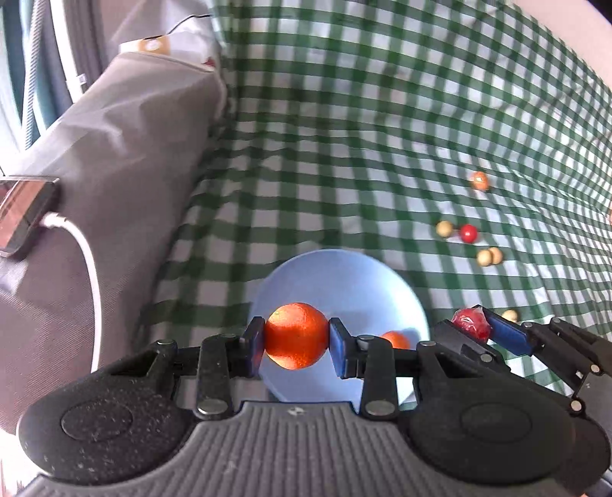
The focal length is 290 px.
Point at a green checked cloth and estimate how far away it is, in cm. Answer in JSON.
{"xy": [370, 111], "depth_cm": 52.2}
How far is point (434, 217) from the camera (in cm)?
42.9
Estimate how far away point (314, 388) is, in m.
0.26
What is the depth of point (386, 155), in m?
0.50
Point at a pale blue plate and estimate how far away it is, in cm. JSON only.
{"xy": [351, 287], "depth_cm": 33.4}
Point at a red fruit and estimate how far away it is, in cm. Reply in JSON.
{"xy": [468, 233], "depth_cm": 40.1}
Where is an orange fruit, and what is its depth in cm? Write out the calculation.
Pixel: (296, 332)
Edges: (296, 302), (296, 369)
Apparent size = 369 - 302 = 67 px
Physical size ≈ 3.3 cm
Depth = focal length × physical size / apparent size = 290 × 3.3 / 67 = 14.3 cm
